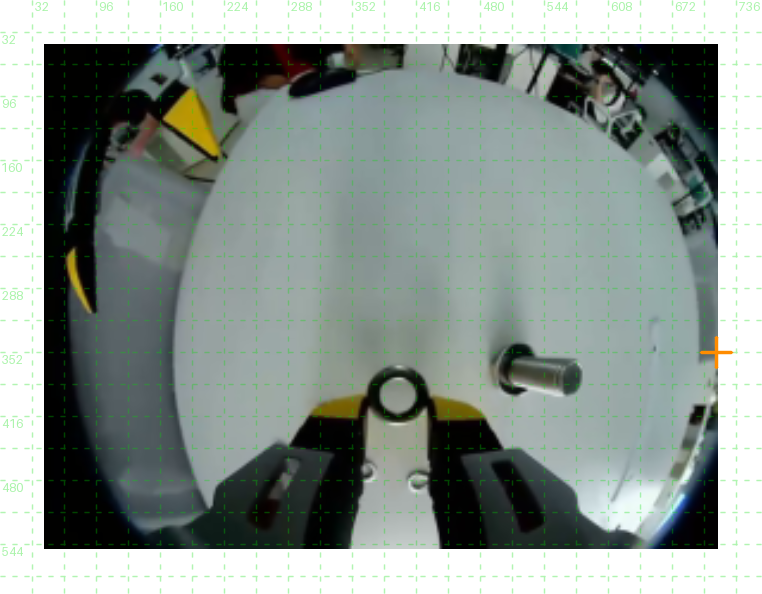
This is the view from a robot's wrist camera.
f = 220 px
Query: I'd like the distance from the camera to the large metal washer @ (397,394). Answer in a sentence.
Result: The distance from the camera to the large metal washer @ (397,394) is 137 millimetres.
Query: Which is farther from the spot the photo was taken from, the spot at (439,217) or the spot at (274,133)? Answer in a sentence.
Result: Of the spot at (439,217) and the spot at (274,133), the one farther from the camera is the spot at (274,133).
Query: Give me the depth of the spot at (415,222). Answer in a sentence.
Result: Judging by eye, the spot at (415,222) is 160 millimetres from the camera.
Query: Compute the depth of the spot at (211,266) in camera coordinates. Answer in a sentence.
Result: The camera depth at the spot at (211,266) is 161 millimetres.
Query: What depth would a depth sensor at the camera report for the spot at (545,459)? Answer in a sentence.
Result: Judging by eye, the spot at (545,459) is 119 millimetres from the camera.
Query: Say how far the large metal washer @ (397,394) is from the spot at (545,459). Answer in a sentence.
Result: From the large metal washer @ (397,394) to the spot at (545,459) it is 149 millimetres.
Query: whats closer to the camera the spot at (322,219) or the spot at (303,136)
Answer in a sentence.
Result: Of the spot at (322,219) and the spot at (303,136), the one in front from the camera's view is the spot at (322,219).
